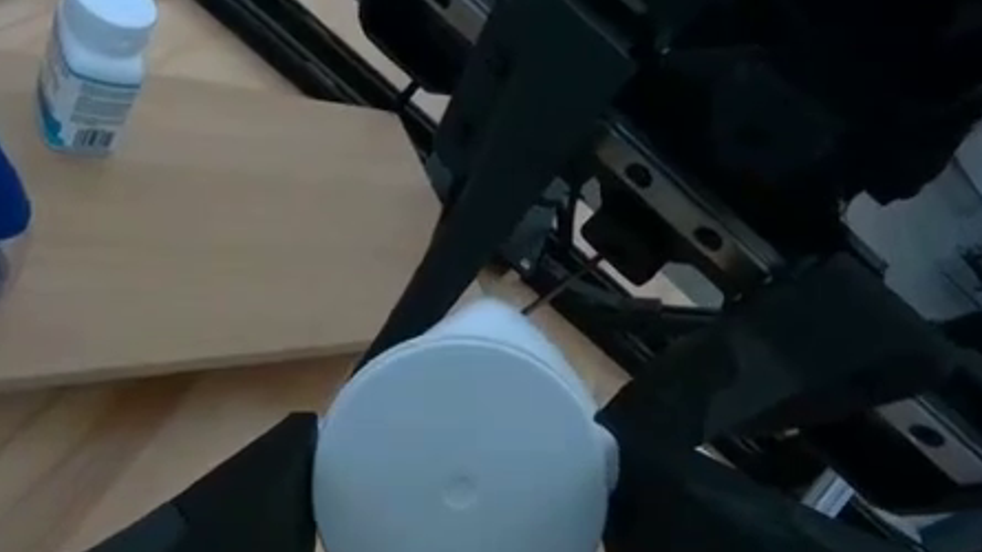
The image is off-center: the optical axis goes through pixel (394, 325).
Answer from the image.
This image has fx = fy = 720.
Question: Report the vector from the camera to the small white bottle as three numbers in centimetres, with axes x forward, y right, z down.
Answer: (31.8, -12.8, -14.0)

